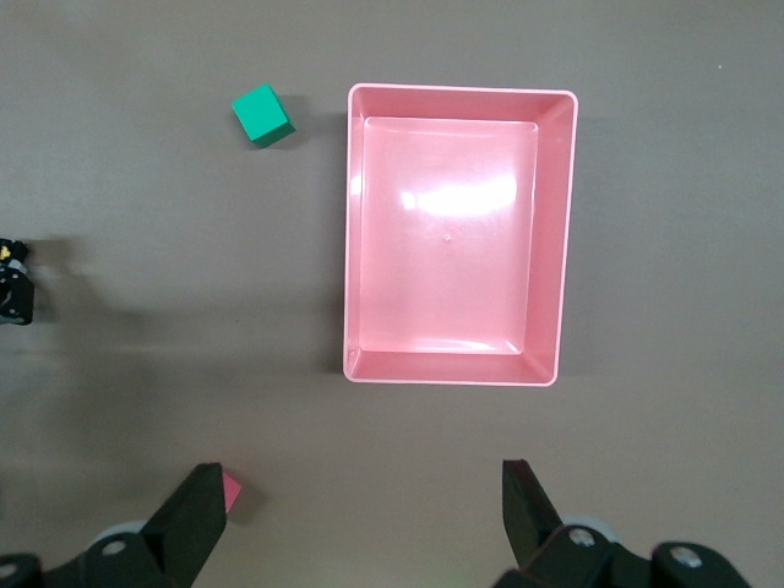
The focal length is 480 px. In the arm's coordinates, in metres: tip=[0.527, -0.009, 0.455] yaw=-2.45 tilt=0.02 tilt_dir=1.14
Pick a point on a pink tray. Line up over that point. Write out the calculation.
Pink tray: at (355, 234)
Spot straight below the gripper: (388, 298)
Offset right in the picture: about -0.038 m
Offset up in the picture: about 0.083 m
Picture right, in the arm's axes = (cos(yaw), sin(yaw)) = (cos(-2.45), sin(-2.45)) = (-0.770, -0.638)
Picture up, in the arm's axes = (-sin(yaw), cos(yaw)) = (0.638, -0.770)
Move = offset right * picture right + offset up * picture up = -0.038 * (-0.770, -0.638) + 0.083 * (0.638, -0.770) = (0.082, -0.040) m
Goal = tip + move = (0.527, -0.009) + (0.082, -0.040) = (0.609, -0.049) m
Length of the move = sqrt(0.082^2 + (-0.040)^2) = 0.091 m
Already lined up (within 0.02 m)? 0.091 >= 0.02, so no
